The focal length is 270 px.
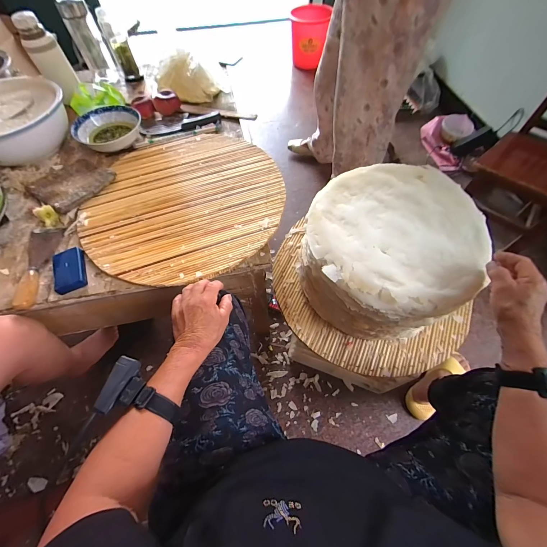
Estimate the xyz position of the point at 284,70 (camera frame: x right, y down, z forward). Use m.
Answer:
(0.087, -1.565, 2.077)

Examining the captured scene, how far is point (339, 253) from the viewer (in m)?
0.518

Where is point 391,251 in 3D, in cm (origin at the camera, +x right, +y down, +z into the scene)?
(22.9, -4.3, 52.1)

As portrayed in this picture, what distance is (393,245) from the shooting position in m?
0.525

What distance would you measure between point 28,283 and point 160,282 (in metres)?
0.248

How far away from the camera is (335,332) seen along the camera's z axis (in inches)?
25.67

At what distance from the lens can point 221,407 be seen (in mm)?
425

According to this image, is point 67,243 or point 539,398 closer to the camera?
point 539,398

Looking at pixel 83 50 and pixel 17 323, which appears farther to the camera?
pixel 83 50

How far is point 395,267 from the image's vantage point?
0.503 meters

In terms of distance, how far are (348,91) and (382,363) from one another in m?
0.766

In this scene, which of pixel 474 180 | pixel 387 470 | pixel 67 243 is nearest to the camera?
pixel 387 470

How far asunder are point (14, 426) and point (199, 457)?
864 millimetres

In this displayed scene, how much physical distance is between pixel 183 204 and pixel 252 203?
0.509ft

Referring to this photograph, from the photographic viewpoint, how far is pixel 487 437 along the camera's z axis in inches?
15.19

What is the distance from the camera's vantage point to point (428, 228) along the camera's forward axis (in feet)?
1.822

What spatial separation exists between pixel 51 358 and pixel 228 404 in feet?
1.338

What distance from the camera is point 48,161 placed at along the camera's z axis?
0.735 m

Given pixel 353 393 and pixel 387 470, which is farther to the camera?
pixel 353 393

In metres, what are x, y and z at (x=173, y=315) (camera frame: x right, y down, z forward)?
(-0.168, 0.071, 0.454)

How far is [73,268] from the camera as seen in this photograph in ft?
1.697

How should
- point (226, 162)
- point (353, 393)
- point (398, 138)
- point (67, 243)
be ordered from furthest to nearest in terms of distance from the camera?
point (398, 138) → point (353, 393) → point (226, 162) → point (67, 243)

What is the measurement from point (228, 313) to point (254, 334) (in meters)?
0.505
